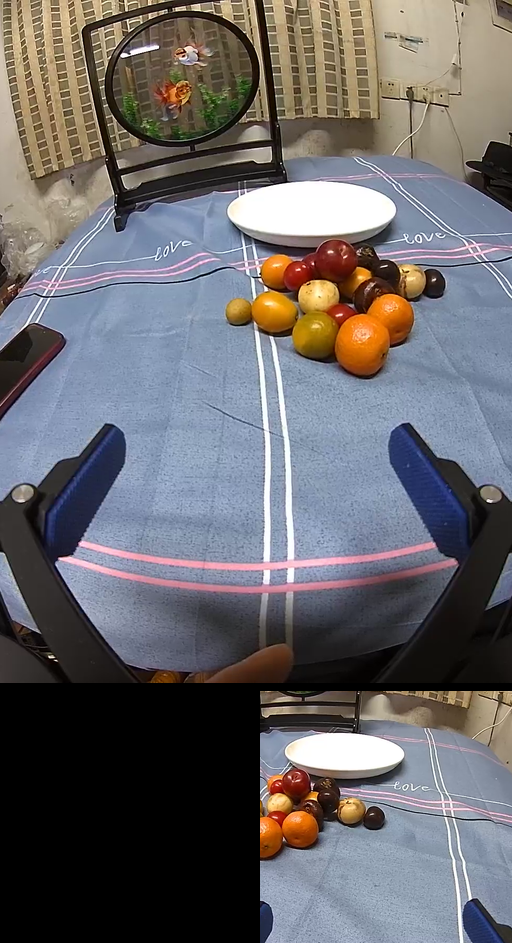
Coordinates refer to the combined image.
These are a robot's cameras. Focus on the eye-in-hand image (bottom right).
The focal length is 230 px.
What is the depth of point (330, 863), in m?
0.25
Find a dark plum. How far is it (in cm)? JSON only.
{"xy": [374, 817], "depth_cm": 30.3}
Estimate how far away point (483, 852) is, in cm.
28.3
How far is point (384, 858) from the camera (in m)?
0.27
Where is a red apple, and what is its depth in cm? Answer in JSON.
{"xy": [296, 784], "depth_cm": 29.1}
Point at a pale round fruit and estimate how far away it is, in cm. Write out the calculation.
Pixel: (350, 810)
Opposite edges: (346, 825), (355, 798)
Span in pixels = √((355 − 346)² + (825 − 798)²) = 28 px
Physical span ≈ 3.9 cm
Distance = focal length × physical span / span in pixels = 230 × 3.9 / 28 = 32.0 cm
